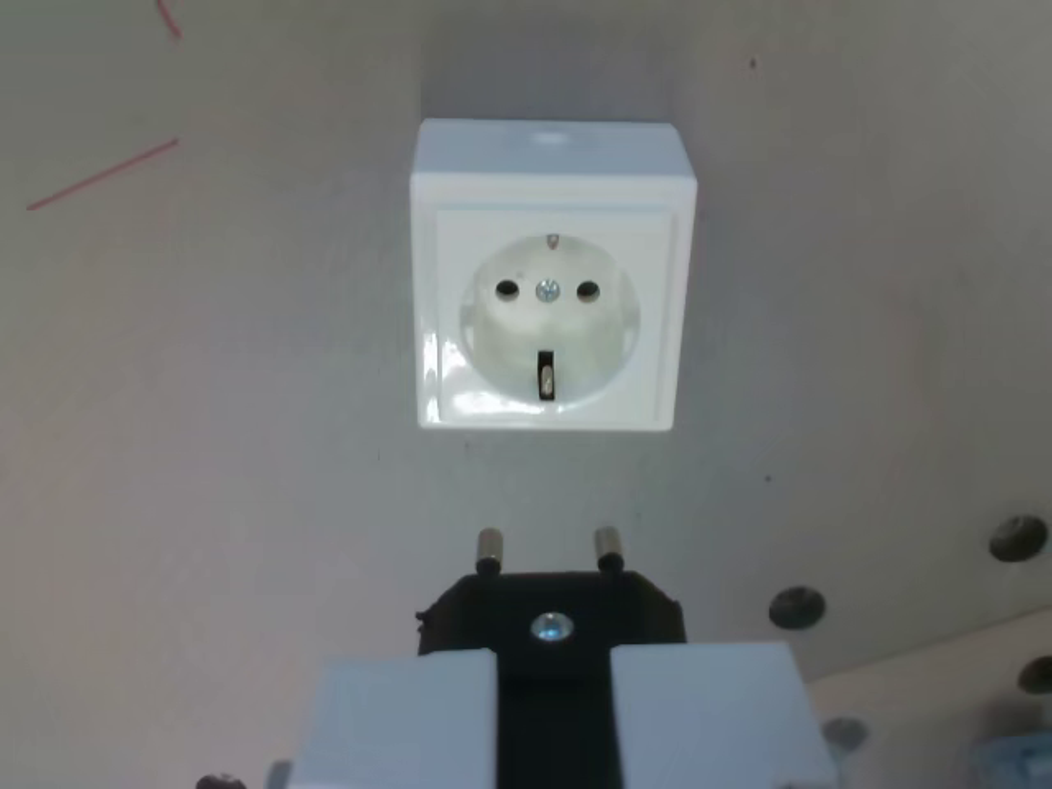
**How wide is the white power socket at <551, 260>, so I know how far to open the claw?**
Roughly 0.058 m.

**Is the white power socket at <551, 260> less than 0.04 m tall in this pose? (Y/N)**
N.

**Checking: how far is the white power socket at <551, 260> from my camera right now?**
Roughly 0.230 m.

